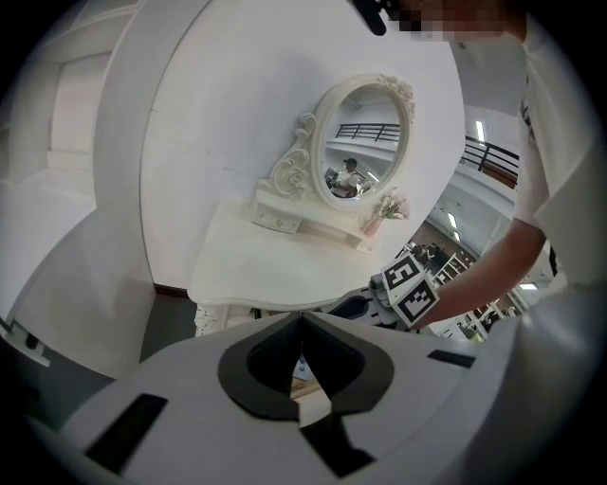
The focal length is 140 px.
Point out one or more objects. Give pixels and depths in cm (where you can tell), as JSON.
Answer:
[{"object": "oval mirror", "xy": [364, 142]}, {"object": "white tabletop", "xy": [275, 264], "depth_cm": 37.2}]

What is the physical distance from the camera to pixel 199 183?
1.480 ft

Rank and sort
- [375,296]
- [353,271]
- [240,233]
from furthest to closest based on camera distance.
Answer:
1. [353,271]
2. [240,233]
3. [375,296]

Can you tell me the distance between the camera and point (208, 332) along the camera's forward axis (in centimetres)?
30.7

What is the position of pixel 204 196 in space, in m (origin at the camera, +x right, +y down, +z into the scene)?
(-0.383, -0.181, 0.486)

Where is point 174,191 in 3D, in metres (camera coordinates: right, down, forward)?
(-0.490, -0.197, 0.429)

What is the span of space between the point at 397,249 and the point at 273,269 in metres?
1.297

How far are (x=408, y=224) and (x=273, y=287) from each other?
1.200 m

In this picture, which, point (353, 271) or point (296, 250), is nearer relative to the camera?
point (296, 250)

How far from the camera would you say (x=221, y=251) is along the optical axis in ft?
1.035

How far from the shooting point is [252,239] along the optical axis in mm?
409

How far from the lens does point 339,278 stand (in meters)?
0.466

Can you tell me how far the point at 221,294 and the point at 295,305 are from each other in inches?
6.03

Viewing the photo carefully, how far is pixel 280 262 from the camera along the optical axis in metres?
0.387

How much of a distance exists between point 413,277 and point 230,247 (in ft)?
1.243

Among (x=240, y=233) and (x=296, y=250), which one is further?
(x=296, y=250)

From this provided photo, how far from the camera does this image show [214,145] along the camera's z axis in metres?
0.394

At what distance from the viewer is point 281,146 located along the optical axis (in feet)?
1.535
